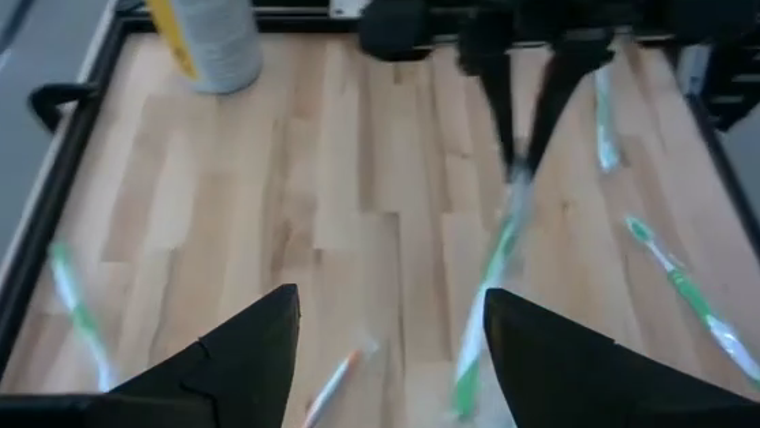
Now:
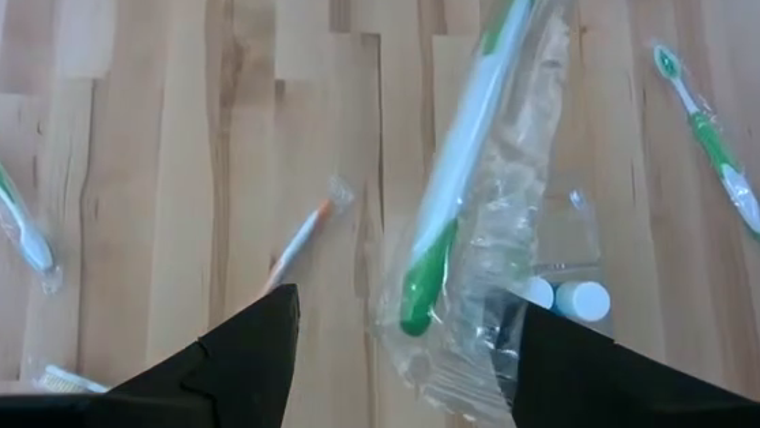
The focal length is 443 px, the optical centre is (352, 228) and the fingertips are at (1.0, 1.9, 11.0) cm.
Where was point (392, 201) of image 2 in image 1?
[412, 350]
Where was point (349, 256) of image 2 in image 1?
[375, 402]
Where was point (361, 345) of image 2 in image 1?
out of view
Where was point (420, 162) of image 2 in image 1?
[435, 316]
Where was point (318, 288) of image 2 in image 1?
out of view
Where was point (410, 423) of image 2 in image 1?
out of view
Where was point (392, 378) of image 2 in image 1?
out of view
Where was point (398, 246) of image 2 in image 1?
[417, 392]
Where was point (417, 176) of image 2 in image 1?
[434, 327]
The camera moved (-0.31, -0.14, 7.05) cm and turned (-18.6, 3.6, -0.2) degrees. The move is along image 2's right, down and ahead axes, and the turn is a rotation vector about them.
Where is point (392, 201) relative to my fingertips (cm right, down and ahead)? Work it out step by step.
Same point in image 1: (412, 350)
Lens distortion: small
With the camera's turn undone = (412, 350) rotated by (18.6, -3.6, 0.2) degrees = (382, 203)
Parallax in x = 382 - 392 = -10 px
Pixels from centre = 382 - 352 = 30 px
Depth = (focal length · move right - pixels from centre · move ahead) / parallax = (443 · (-0.31) - 30 · 7.05) / (-10) = (-137.33 - 211.5) / (-10) = -348.83 / (-10) = 34.9 cm
Right of the camera = (x - centre x) · depth / focal length = (392 - 352) · 34.9 / 443 = 3.2 cm
Down from the camera = (y - centre y) · depth / focal length = (201 - 228) · 34.9 / 443 = -2.1 cm
From the fingertips = (right, down, depth) - fingertips = (3.2, -2.1, 34.9) - (1.0, 1.9, 11.0) = (2.2, -4.0, 23.9) cm
Between the fingers? no
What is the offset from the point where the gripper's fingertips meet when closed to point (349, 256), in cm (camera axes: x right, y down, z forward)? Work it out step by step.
Same point in image 1: (375, 402)
Lens distortion: small
With the camera's turn undone = (375, 402) rotated by (18.6, -3.6, 0.2) degrees = (346, 250)
Parallax in y = 250 - 256 = -6 px, too small to triangulate
Depth ≈ 34.0 cm
Right of the camera = (x - centre x) · depth / focal length = (349 - 352) · 34.0 / 443 = -0.2 cm
Down from the camera = (y - centre y) · depth / focal length = (256 - 228) · 34.0 / 443 = 2.1 cm
From the fingertips = (right, down, depth) - fingertips = (-0.2, 2.1, 34.0) - (1.0, 1.9, 11.0) = (-1.2, 0.2, 23.0) cm
Between the fingers? no
